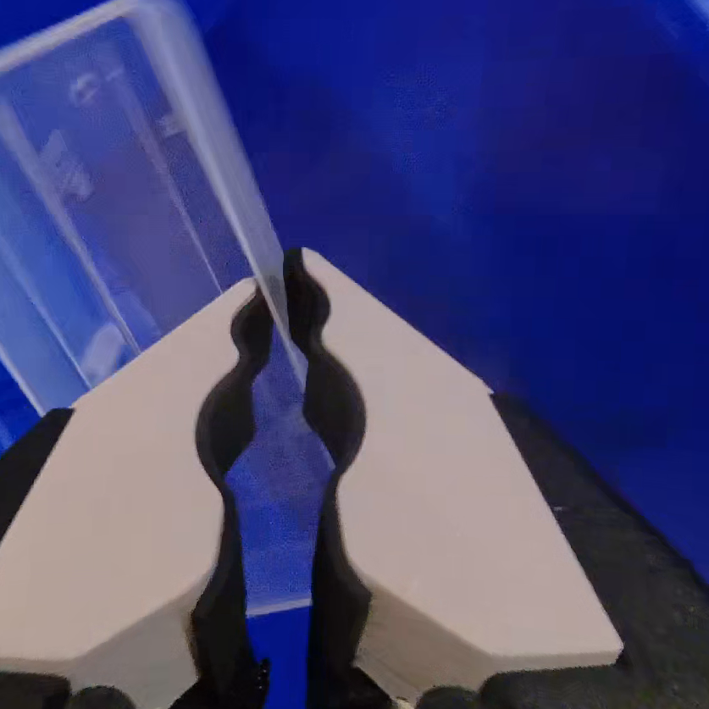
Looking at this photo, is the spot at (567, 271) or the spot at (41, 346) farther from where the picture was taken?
spot at (567, 271)
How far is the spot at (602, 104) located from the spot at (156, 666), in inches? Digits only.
6.4
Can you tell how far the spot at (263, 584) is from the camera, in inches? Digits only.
7.2
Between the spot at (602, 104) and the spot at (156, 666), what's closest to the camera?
spot at (156, 666)
